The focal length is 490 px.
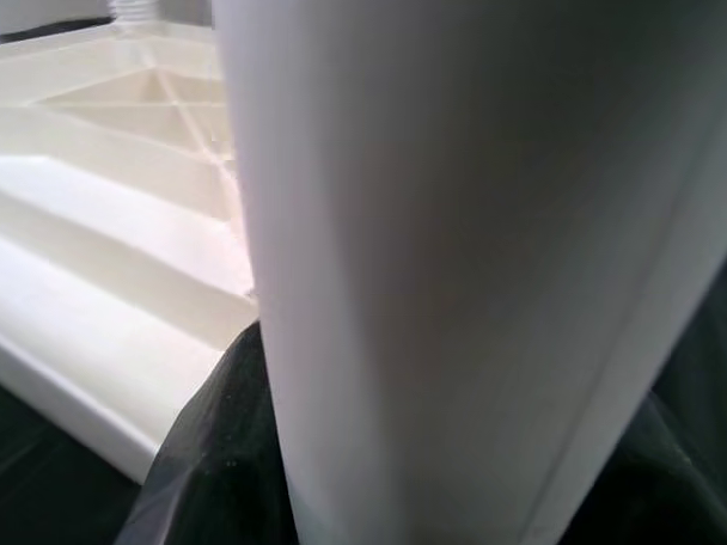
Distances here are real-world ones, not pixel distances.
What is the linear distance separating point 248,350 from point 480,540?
0.038 metres

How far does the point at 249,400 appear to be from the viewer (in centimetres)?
6.1

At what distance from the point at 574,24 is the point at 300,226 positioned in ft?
0.107

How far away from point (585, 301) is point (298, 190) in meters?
0.034

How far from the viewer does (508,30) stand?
0.039m

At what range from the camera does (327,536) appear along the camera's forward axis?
2.37 inches

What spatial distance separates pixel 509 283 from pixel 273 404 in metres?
0.033

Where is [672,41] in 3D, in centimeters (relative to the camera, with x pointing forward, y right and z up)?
(4.0, 2.6, 1.9)

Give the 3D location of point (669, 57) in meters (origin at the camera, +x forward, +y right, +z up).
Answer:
(0.040, 0.026, 0.018)

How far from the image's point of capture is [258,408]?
0.060 metres

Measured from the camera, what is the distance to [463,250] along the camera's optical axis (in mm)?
48

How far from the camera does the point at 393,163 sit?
46 millimetres

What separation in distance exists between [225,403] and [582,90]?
52 mm

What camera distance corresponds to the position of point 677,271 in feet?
0.189

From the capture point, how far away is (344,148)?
48 mm

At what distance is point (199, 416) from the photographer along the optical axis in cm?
6.0

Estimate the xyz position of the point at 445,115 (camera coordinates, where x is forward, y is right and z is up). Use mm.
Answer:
(43, 7, 14)
